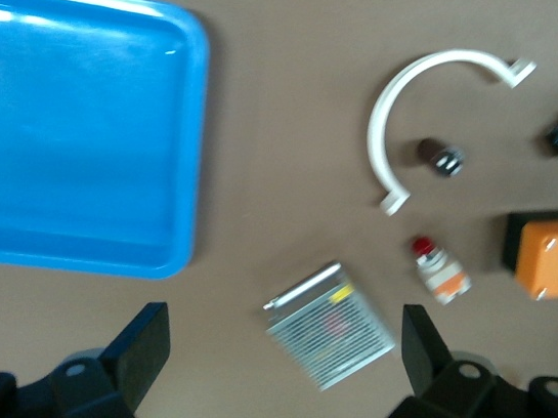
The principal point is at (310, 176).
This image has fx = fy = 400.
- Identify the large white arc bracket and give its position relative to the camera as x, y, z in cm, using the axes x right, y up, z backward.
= [19.2, 9.6, -37.2]
